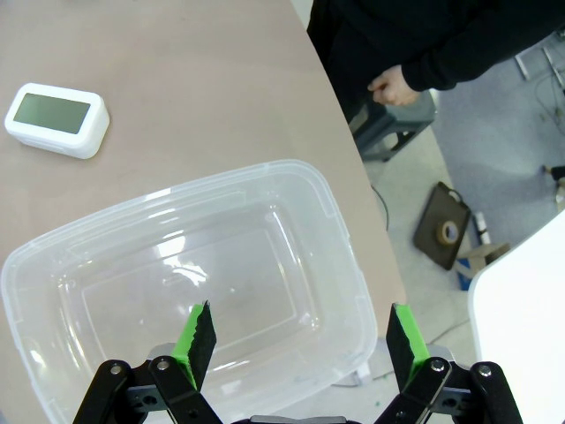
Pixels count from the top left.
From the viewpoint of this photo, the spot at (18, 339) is 20.1 centimeters away.
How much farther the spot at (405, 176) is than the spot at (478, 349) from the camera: 104.0 centimeters.
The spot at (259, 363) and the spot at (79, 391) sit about 22.7 centimeters from each other.
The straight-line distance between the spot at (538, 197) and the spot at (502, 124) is 61.2 centimeters.
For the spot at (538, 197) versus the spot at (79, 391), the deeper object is the spot at (538, 197).
